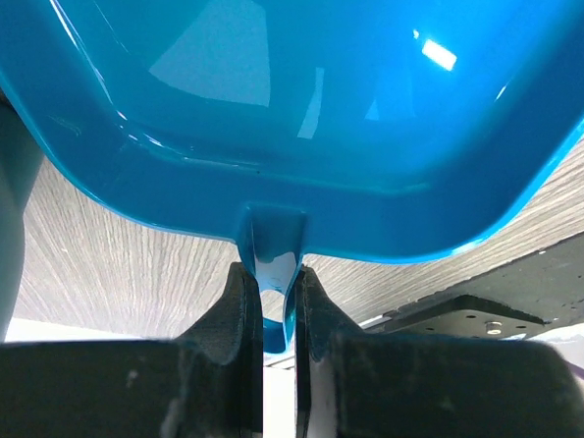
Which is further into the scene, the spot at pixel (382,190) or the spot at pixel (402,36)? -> It would be the spot at pixel (382,190).
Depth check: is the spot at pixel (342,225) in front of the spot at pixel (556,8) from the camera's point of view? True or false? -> False
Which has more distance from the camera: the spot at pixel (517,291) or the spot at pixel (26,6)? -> It's the spot at pixel (517,291).
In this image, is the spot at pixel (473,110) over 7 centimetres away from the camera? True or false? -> True
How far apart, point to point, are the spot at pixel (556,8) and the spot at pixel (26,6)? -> 11.1 centimetres or so.
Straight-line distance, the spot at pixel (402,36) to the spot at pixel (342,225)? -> ~5.3 centimetres
